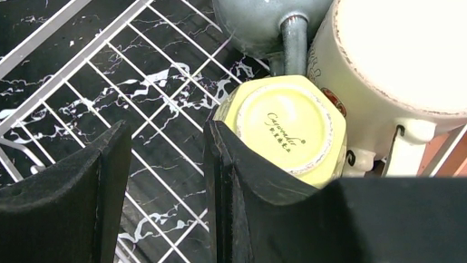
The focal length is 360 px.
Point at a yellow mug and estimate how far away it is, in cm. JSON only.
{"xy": [281, 115], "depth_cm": 17.9}
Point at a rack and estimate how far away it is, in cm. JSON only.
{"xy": [17, 153], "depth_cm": 34.6}
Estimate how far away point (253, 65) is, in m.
0.36
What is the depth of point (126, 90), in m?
0.36
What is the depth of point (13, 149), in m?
0.35
